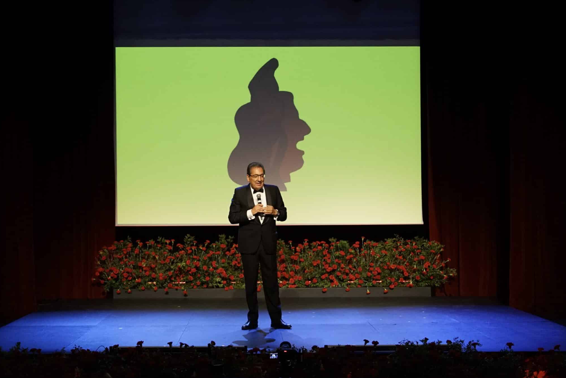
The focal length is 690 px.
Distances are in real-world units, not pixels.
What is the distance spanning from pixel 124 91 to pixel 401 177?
13.8 feet

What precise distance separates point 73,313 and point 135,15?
4432mm

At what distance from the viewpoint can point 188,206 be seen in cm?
989

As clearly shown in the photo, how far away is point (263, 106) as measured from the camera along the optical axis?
10060 millimetres

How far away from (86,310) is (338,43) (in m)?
5.17

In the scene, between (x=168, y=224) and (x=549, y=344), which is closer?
(x=549, y=344)

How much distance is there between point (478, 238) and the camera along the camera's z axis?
9.99 meters

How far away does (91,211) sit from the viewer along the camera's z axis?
970 cm

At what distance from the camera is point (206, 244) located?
32.2ft

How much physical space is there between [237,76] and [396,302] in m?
3.94

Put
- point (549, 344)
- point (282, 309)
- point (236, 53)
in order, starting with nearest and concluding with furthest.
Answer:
point (549, 344) → point (282, 309) → point (236, 53)

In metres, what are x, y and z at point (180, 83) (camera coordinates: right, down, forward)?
(-1.49, -1.52, 9.98)

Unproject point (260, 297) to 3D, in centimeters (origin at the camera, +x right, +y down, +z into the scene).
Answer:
(-31, 150, 946)

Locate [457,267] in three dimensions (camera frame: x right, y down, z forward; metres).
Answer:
(2.52, 1.13, 9.97)

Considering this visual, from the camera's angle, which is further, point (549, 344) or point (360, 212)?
point (360, 212)

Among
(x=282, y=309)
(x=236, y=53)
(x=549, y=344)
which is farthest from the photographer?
(x=236, y=53)

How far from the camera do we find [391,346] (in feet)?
20.1

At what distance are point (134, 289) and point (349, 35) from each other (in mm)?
4812

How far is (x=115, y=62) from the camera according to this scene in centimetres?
994

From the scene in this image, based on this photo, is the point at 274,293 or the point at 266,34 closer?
the point at 274,293

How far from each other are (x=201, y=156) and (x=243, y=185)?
2.47ft

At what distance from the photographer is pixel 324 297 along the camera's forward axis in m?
9.39

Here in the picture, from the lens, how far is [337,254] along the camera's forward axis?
9.74 m
